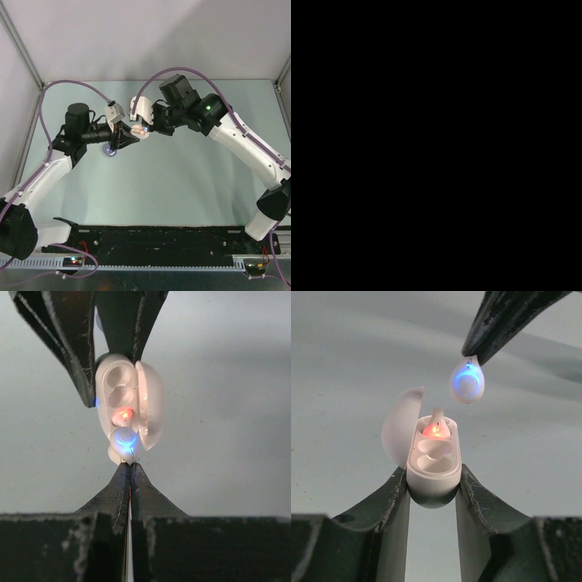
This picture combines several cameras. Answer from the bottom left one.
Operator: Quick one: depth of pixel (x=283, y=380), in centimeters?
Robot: approx. 55.5 centimeters
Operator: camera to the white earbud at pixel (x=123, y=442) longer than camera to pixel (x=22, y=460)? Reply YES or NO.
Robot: NO
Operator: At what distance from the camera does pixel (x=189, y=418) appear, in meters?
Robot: approx. 0.477 meters
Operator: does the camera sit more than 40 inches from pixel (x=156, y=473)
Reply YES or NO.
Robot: NO
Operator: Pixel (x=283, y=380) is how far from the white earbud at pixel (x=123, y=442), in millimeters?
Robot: approx. 525 millimeters
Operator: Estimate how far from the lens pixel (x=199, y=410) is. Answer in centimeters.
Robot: approx. 48.3 centimeters
